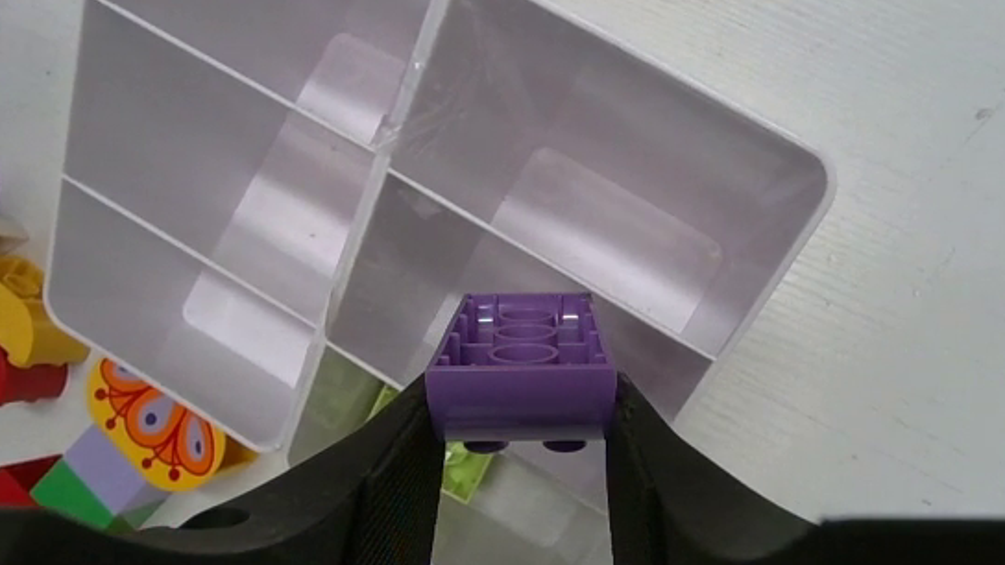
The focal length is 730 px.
To get the purple brick located at x=95, y=456 out of the picture by the shortest sideways route, do I slide it right or left?
Answer: left
Which side of the purple brick located at x=95, y=456 would you tap to send it away from the middle of the picture, left or right?
Answer: right
To keep the green brick located at x=61, y=492 in view, which half of the photo should you cover, the right or left?
Answer: right
